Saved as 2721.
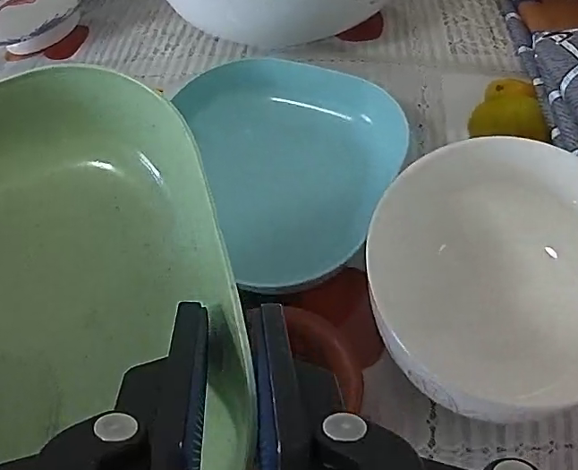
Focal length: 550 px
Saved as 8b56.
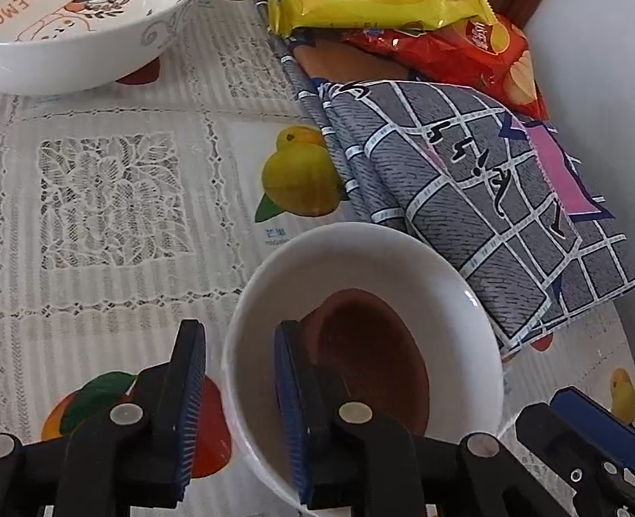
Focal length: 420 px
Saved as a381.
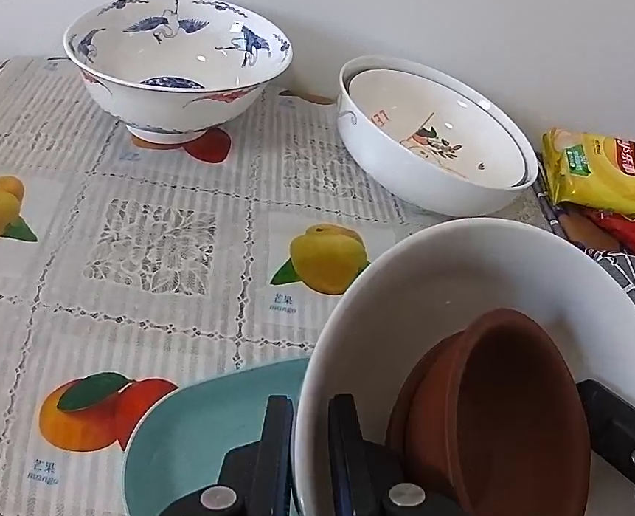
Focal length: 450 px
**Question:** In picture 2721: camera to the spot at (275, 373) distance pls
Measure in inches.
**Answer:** ~3.8 in

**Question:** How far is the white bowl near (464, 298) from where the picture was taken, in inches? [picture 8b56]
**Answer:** ~7.4 in

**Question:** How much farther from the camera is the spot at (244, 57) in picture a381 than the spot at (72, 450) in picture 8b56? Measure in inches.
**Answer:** 12.6 in

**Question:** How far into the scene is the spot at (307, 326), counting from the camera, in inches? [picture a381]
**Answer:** ~11.1 in

